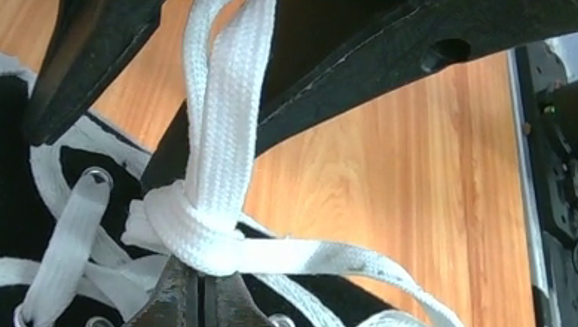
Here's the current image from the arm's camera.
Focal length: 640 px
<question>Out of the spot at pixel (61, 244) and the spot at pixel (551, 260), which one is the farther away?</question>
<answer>the spot at pixel (551, 260)</answer>
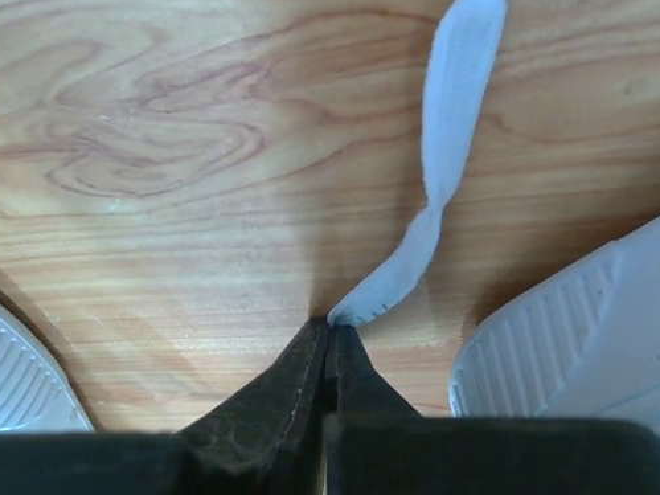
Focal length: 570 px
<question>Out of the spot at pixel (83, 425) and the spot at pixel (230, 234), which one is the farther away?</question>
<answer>the spot at pixel (83, 425)</answer>
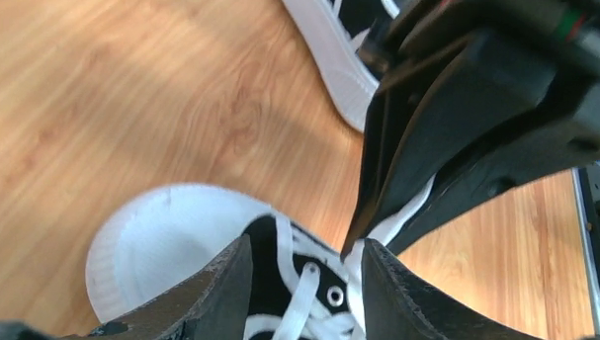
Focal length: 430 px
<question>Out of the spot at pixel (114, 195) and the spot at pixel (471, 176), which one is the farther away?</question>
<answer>the spot at pixel (114, 195)</answer>
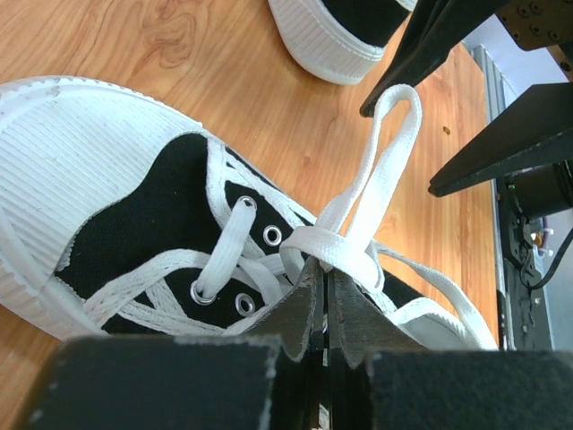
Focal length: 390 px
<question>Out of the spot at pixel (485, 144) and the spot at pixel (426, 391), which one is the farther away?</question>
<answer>the spot at pixel (485, 144)</answer>
